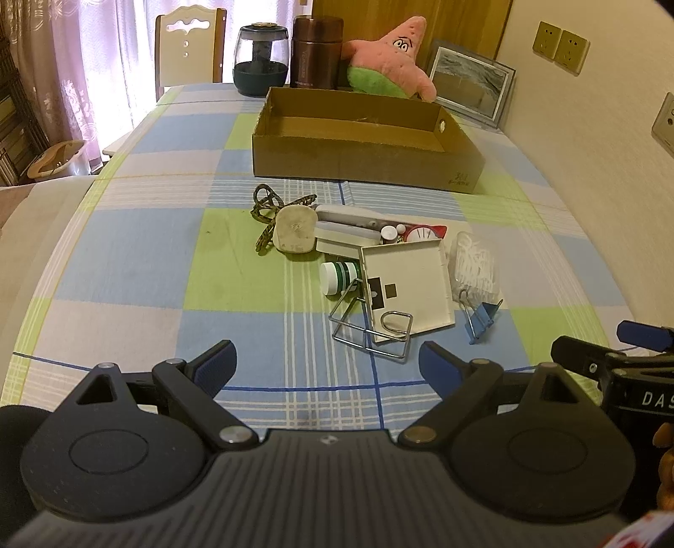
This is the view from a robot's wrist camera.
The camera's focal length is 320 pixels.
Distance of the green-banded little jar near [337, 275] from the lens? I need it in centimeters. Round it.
Somewhere near 29 cm.
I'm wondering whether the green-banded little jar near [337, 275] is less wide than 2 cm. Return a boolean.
false
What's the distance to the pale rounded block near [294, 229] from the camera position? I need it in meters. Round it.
Approximately 0.32 m.
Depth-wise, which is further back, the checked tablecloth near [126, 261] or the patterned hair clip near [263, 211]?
The patterned hair clip, it's more distant.
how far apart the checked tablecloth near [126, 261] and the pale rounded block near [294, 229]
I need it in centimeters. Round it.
Roughly 19 cm in a straight line.
